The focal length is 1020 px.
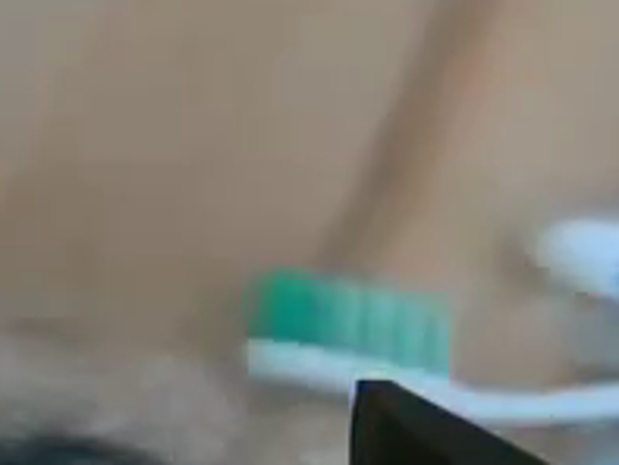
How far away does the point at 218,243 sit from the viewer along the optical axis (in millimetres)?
156

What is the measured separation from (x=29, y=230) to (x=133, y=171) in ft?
0.060

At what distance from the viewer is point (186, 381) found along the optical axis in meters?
0.152

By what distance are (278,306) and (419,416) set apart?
0.182 ft

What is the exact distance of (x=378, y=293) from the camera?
0.542 ft

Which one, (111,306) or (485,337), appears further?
(485,337)

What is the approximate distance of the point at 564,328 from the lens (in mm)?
183

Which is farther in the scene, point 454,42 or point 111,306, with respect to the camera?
point 454,42

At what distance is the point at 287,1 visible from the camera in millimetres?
166

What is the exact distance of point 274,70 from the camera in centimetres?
16.4

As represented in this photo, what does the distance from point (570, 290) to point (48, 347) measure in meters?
0.089

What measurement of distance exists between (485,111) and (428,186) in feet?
0.057

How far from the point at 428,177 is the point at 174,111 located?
0.146 feet

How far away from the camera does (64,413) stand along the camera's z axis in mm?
142

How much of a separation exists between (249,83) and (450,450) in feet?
0.273

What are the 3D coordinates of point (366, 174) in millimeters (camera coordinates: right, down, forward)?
(8, -9, 169)

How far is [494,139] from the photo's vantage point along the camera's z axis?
0.594ft

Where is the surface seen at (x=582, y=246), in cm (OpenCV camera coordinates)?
(4.3, 0.2, 18.3)

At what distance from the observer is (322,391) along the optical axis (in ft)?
0.513

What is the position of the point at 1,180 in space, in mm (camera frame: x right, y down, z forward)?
(-44, -8, 141)
